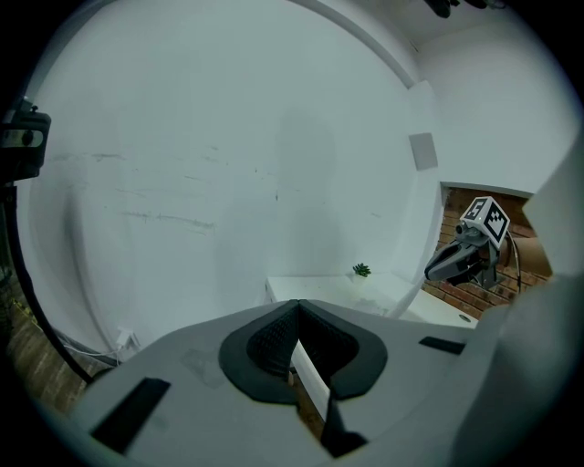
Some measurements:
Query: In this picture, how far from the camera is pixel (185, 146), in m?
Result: 0.258 metres
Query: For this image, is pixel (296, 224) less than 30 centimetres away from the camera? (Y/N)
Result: N
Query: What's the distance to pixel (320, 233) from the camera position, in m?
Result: 0.476 metres
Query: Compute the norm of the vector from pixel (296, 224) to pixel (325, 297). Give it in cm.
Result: 24.1 centimetres
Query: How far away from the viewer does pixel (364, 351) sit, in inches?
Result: 1.6 inches
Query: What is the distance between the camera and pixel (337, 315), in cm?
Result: 7.3 centimetres
